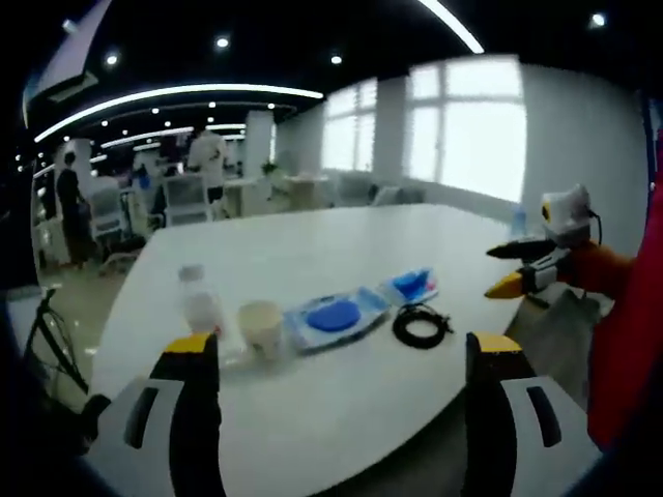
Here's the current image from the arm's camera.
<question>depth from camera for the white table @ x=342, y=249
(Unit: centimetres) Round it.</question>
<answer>Depth: 77 cm.</answer>
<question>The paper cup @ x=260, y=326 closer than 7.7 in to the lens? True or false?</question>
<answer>False.</answer>
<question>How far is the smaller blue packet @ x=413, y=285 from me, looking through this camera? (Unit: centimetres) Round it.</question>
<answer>The smaller blue packet @ x=413, y=285 sits about 51 cm away.</answer>
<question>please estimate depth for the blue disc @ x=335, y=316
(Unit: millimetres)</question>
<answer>407 mm from the camera.</answer>
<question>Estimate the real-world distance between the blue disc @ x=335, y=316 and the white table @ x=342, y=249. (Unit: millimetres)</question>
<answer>Estimated: 384 mm.</answer>
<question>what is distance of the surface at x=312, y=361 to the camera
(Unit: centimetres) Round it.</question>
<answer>Its depth is about 31 cm.</answer>
